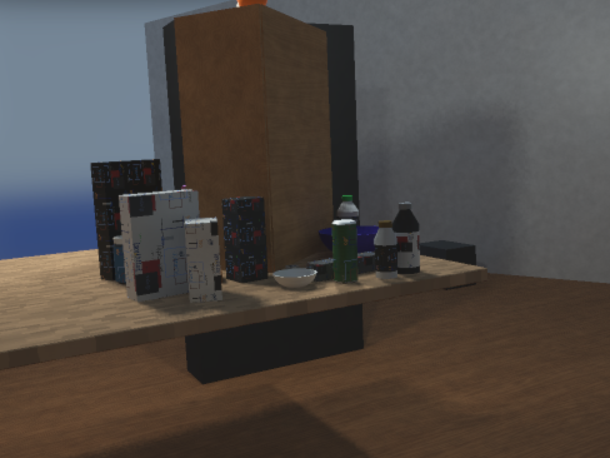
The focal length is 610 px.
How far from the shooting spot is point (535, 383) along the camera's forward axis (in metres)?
2.651

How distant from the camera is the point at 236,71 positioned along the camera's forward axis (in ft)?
4.760

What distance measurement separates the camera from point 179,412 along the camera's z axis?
96.62 inches

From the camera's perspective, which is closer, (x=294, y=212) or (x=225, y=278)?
(x=225, y=278)

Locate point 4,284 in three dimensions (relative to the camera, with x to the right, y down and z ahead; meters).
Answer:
(-0.741, 0.137, 1.471)

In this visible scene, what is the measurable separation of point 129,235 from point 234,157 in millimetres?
365

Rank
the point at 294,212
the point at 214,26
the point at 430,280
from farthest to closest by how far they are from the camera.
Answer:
the point at 294,212 > the point at 214,26 > the point at 430,280

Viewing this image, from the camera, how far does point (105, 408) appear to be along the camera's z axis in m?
2.509

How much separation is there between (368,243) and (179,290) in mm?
550

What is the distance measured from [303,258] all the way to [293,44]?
1.830 feet

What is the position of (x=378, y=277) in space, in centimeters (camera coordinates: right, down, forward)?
(16.2, 10.7, 138.1)

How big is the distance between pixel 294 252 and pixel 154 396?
1.372 metres

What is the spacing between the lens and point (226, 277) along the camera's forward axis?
4.696 feet

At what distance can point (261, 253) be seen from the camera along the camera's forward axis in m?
1.404

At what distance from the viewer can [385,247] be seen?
1361 mm

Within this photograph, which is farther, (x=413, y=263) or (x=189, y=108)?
(x=189, y=108)

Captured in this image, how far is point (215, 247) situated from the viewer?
1.212 metres
